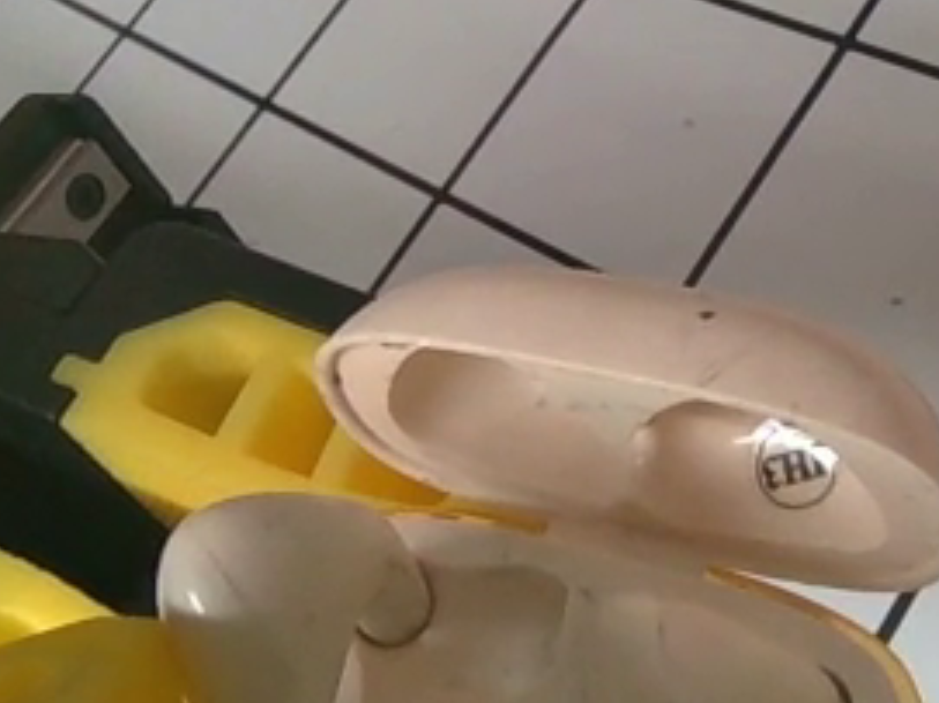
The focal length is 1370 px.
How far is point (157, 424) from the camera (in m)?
0.136
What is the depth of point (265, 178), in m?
0.492
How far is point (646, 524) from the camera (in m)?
0.117
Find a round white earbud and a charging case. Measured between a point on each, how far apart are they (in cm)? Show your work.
Round white earbud: at (275, 580), depth ≈ 9.7 cm
Charging case: at (667, 441), depth ≈ 11.1 cm
Difference in the image plane ≈ 2.9 cm
Depth difference = 11.1 − 9.7 = 1.4 cm
Total distance = √(difference in the image plane² + depth difference²) = √(2.9² + 1.4²) = 3.2 cm
